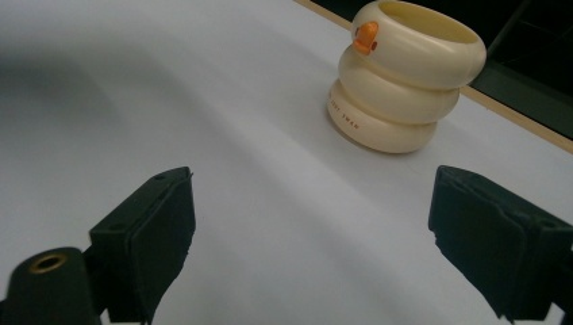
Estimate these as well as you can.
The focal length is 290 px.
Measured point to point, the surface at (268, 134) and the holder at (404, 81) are 111mm apart.
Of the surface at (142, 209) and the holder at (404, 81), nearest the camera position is the surface at (142, 209).
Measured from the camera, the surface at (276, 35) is 388mm away.
